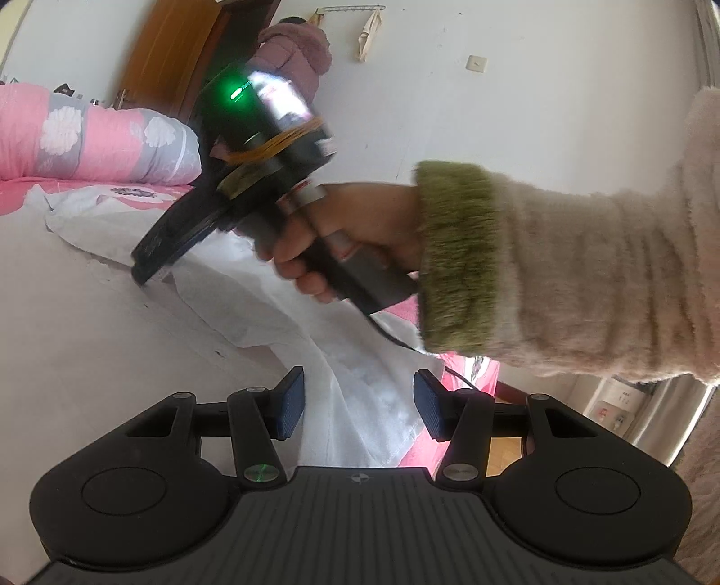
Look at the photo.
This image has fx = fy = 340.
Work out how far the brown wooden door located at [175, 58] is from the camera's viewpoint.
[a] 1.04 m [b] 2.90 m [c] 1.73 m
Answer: [c]
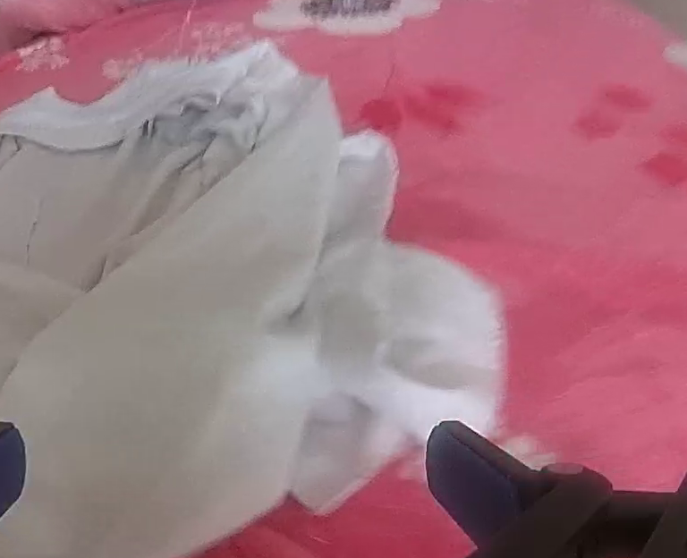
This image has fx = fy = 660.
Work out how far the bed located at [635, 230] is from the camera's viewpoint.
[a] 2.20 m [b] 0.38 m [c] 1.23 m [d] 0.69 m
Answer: [b]
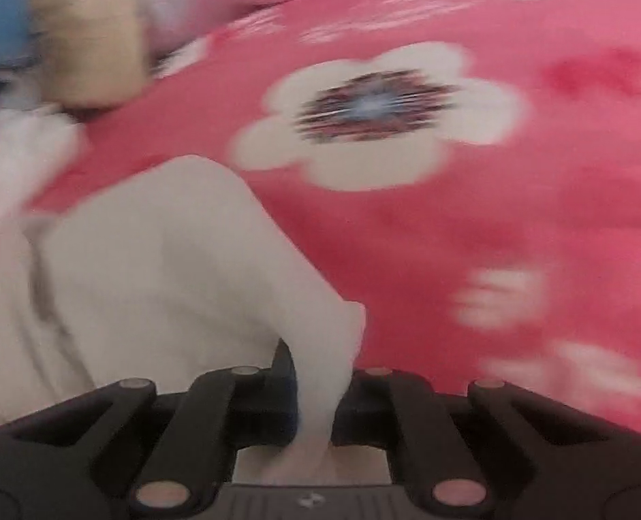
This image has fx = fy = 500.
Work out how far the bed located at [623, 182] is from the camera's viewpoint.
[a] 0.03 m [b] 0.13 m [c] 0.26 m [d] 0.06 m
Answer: [c]
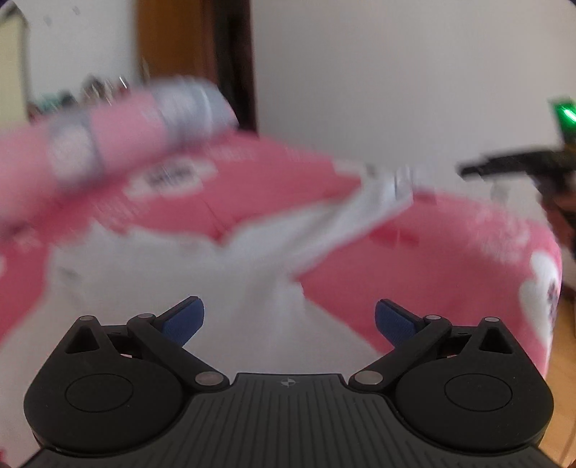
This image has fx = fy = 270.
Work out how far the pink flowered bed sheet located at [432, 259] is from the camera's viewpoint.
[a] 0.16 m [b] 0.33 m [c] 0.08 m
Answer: [b]
